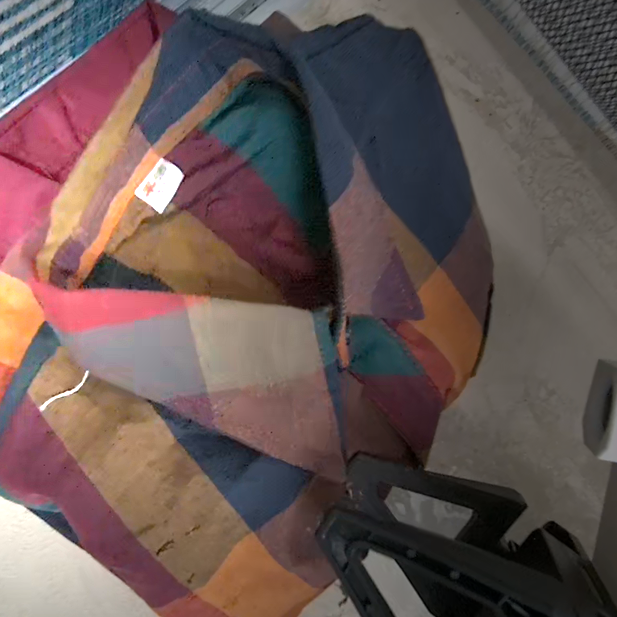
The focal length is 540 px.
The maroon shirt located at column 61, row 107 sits 28.0 centimetres from the camera.
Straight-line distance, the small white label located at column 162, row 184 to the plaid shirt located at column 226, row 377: 8.8 centimetres.
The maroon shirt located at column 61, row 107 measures 25.9 centimetres across.
